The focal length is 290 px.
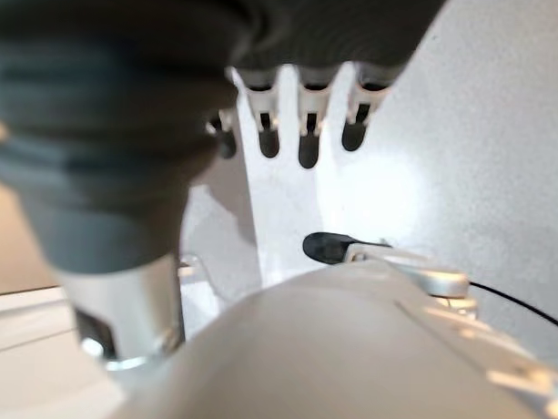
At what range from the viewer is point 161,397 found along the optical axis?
0.305 ft

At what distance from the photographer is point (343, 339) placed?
0.129 m

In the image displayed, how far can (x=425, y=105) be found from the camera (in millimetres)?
611

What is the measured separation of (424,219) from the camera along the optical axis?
0.601 metres

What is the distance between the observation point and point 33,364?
0.376 meters

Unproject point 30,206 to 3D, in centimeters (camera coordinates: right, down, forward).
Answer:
(-5.4, -0.1, 6.0)

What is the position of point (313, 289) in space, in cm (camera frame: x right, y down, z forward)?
(2.1, 5.0, 17.7)

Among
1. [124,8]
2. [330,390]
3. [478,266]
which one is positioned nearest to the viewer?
[124,8]

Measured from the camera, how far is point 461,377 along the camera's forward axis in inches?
4.20

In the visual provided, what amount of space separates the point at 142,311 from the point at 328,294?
117 mm

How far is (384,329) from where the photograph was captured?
5.46 inches

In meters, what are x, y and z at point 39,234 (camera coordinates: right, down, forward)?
(-0.056, 0.006, 0.065)

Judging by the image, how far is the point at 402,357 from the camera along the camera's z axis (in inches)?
4.64

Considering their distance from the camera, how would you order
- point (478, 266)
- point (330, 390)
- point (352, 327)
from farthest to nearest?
point (478, 266) → point (352, 327) → point (330, 390)

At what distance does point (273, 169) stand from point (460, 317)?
580 mm

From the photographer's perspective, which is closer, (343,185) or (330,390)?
(330,390)

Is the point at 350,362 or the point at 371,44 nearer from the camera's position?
the point at 371,44

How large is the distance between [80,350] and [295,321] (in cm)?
47.2

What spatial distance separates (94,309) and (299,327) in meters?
0.091

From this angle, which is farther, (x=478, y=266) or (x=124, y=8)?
(x=478, y=266)

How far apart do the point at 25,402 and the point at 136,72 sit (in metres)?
0.521

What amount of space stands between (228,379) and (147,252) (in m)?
0.061

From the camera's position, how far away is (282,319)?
5.70 inches
